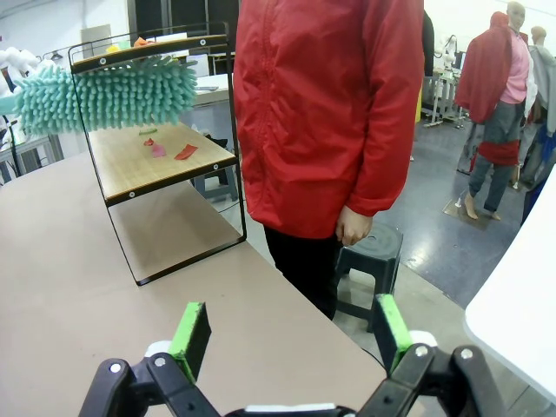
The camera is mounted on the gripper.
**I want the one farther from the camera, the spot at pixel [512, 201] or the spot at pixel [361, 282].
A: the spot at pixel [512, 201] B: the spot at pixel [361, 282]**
A

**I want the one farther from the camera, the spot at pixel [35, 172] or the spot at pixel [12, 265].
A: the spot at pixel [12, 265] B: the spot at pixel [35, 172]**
B

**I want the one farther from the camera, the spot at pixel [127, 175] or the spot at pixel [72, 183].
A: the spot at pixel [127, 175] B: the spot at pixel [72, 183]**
B

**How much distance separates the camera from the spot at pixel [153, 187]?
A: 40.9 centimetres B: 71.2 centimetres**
A

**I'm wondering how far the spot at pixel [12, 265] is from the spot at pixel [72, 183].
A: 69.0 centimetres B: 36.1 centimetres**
B

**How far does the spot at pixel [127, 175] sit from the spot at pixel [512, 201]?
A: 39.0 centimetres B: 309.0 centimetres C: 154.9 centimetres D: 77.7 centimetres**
B

